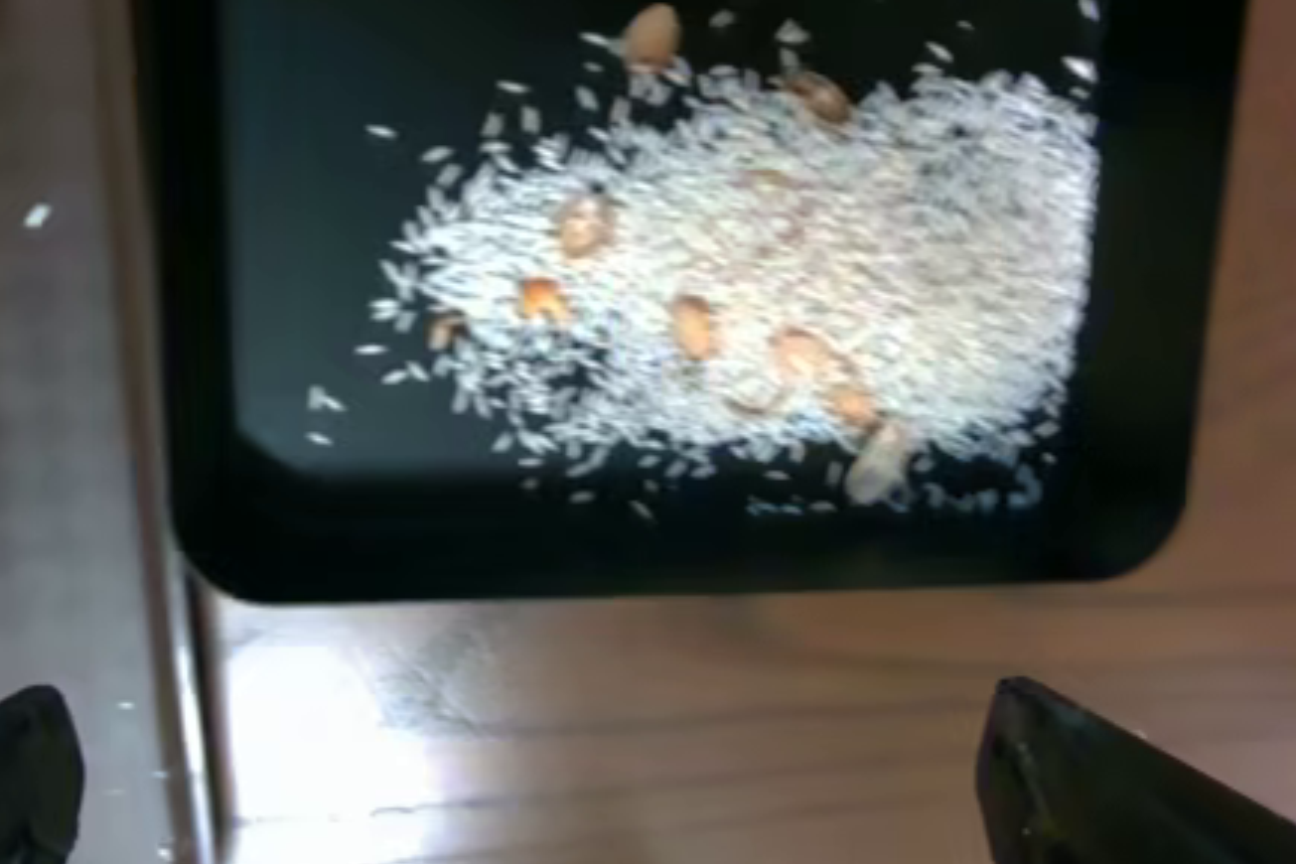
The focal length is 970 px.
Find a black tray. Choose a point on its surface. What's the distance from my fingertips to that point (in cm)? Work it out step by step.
Where the fingertips would meet: pixel (507, 770), depth: about 9.5 cm
Black tray: pixel (350, 1), depth: about 25.8 cm
Forward = object depth - fingertip depth = 25.8 - 9.5 = 16.3 cm
Right of the fingertips: about -4.2 cm
Down from the fingertips: about -14.5 cm
Distance = sqrt(forward^2 + right^2 + down^2) = sqrt(16.3^2 + (-4.2)^2 + (-14.5)^2) = 22.2 cm
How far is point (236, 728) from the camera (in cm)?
29.1
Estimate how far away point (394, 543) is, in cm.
27.9
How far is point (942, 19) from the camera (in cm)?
27.5
